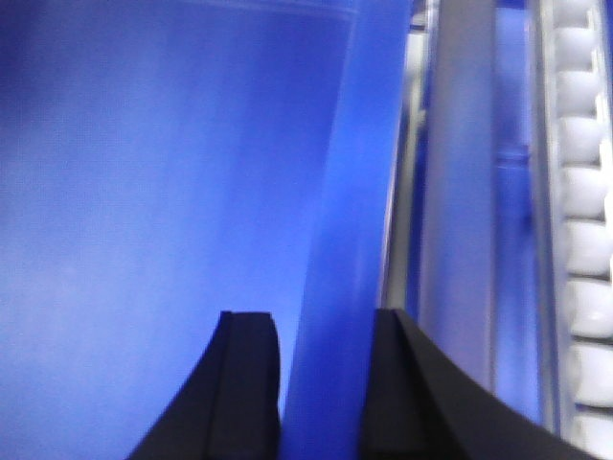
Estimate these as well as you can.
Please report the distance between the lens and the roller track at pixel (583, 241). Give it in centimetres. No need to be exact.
28 cm
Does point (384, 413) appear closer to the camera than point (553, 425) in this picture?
Yes
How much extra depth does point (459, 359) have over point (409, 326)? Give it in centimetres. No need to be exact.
11 cm
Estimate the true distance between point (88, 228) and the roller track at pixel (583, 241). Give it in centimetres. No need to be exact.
28 cm
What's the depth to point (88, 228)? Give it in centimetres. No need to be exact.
27 cm
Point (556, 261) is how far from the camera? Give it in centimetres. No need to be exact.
28 cm
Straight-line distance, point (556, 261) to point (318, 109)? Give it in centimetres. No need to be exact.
17 cm
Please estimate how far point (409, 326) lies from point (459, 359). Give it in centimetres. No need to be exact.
13 cm
